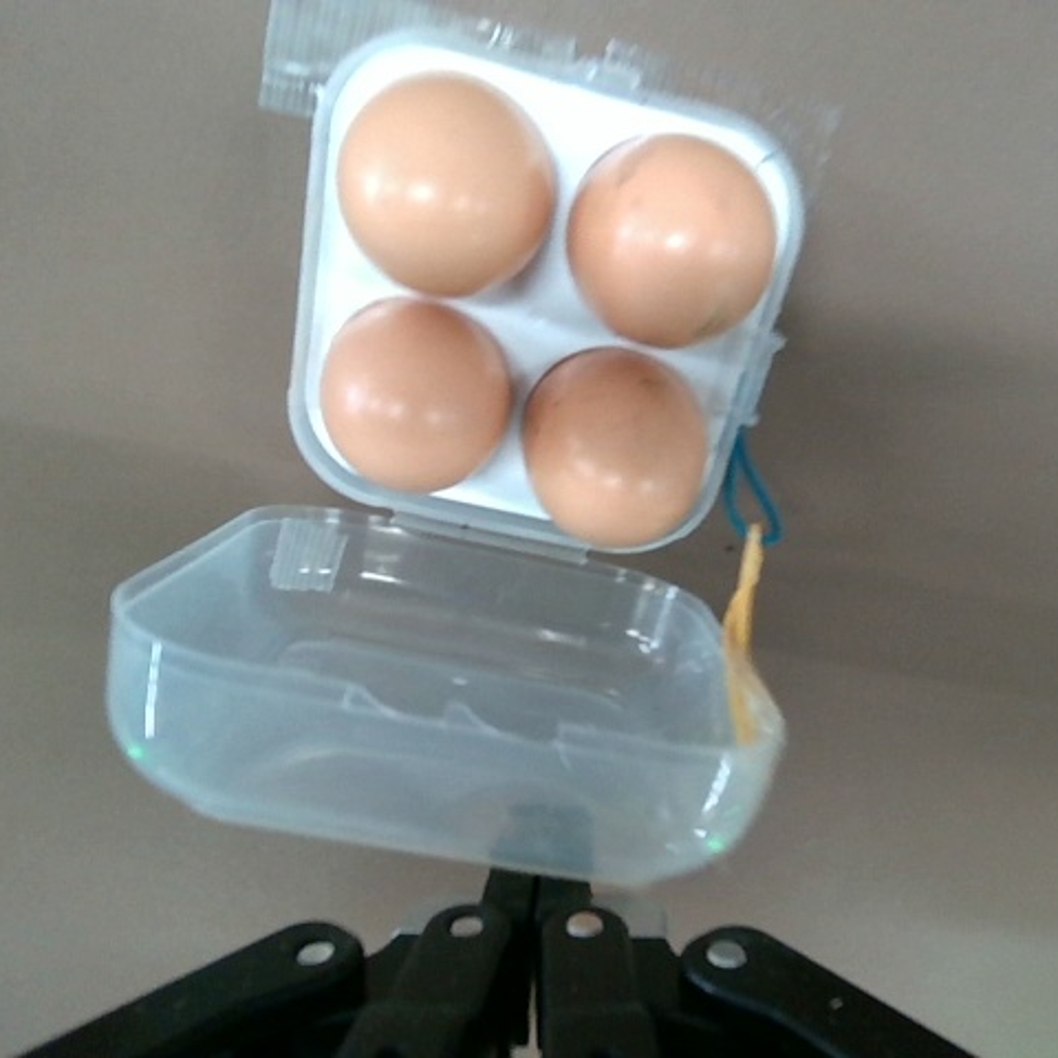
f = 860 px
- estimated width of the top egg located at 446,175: 4 cm.
